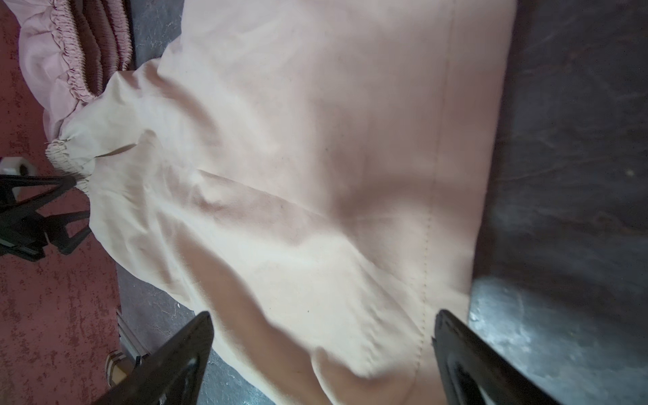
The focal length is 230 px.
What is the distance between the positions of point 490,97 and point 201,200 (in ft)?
0.71

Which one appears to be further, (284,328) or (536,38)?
(284,328)

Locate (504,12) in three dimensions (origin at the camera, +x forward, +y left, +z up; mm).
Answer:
(96, -78, 73)

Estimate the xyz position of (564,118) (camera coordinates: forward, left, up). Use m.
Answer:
(0.090, -0.097, 0.029)

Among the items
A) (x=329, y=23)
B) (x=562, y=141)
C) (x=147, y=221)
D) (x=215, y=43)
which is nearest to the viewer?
(x=562, y=141)

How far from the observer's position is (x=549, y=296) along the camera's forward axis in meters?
0.10

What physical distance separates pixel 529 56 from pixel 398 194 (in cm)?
7.5

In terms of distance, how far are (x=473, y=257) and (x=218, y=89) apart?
0.638 ft

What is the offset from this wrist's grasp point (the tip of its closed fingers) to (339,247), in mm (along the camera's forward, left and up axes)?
(40, -12, 22)

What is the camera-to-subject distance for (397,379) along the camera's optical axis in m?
0.13

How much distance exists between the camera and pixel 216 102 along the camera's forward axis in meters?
0.18

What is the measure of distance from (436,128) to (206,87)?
0.567 ft

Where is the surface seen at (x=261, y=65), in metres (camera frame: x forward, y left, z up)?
(0.147, 0.038, 0.079)

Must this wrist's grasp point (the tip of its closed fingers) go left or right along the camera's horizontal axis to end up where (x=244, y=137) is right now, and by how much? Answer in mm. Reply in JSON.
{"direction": "left", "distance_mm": 54}

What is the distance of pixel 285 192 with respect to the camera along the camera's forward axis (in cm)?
14.7

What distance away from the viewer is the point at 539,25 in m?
0.09

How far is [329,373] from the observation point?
14.8 centimetres

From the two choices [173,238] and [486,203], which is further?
[173,238]

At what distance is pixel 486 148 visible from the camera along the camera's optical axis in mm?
105

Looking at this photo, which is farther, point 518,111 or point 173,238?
point 173,238

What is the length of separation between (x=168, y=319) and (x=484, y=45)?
0.49m

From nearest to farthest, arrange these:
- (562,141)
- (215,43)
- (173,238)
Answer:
(562,141), (215,43), (173,238)

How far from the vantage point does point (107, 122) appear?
29.3 centimetres

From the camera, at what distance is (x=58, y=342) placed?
0.52 meters

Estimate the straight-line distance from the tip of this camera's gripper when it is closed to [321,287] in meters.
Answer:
0.05

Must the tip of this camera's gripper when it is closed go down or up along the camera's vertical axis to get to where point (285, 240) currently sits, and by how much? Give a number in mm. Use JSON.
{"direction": "up", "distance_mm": 24}

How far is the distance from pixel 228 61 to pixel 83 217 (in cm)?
41.9
